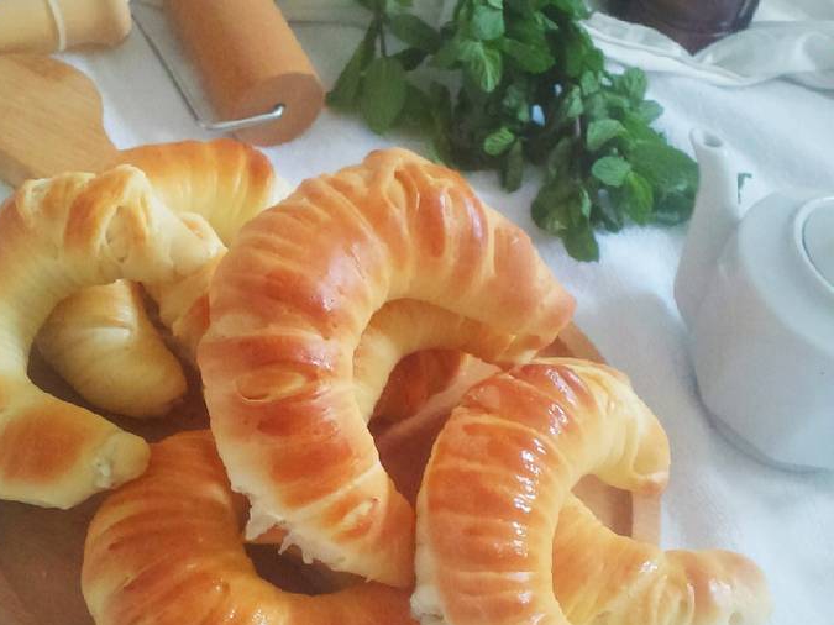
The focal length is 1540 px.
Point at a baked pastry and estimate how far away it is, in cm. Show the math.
Pixel: (320, 331)
Endpoints: (257, 535), (435, 164)
Size in the image = √((435 − 257)² + (535 − 164)²) = 411 px
Physical size ≈ 11.4 cm
Distance = focal length × physical size ÷ size in the image = 1540 × 11.4 ÷ 411 = 42.7 cm
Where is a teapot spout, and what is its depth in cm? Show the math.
Pixel: (706, 222)
Endpoints: (688, 326), (718, 138)
Size in the image = √((718 − 688)² + (326 − 138)²) = 190 px
Physical size ≈ 6.5 cm
Distance = focal length × physical size ÷ size in the image = 1540 × 6.5 ÷ 190 = 52.7 cm
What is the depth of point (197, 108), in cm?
60.4
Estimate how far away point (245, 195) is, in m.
0.50
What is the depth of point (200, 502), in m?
0.44
